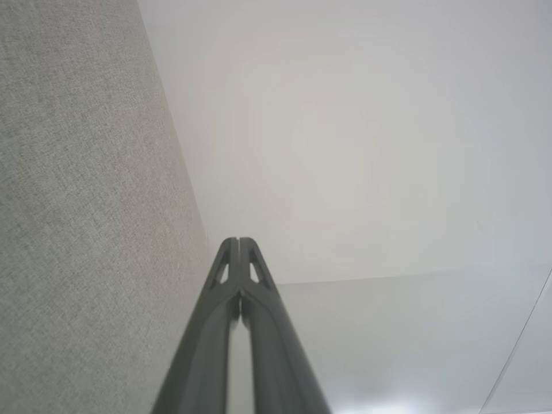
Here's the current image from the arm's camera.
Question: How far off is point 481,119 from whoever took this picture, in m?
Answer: approx. 0.490 m

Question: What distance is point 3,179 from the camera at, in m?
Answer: approx. 0.124 m

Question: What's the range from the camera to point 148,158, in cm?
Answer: approx. 27.3 cm

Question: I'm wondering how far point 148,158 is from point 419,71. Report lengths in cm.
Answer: approx. 42.9 cm

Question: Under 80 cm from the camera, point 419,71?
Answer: yes

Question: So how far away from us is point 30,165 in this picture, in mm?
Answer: approx. 140 mm

